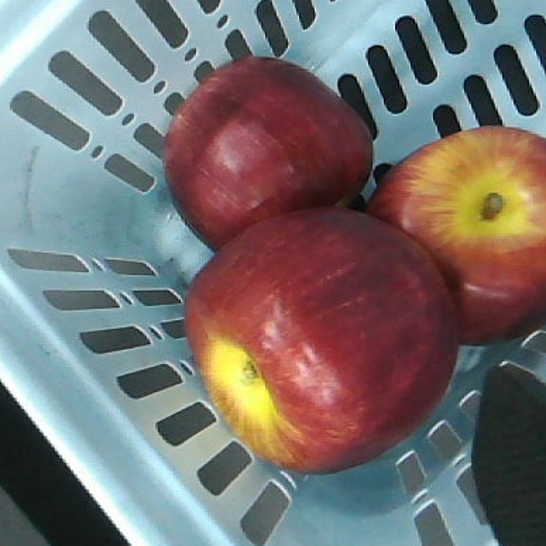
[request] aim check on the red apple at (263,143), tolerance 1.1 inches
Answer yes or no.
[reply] Yes
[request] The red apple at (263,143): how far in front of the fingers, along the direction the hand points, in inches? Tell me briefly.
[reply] 5.7 inches or so.
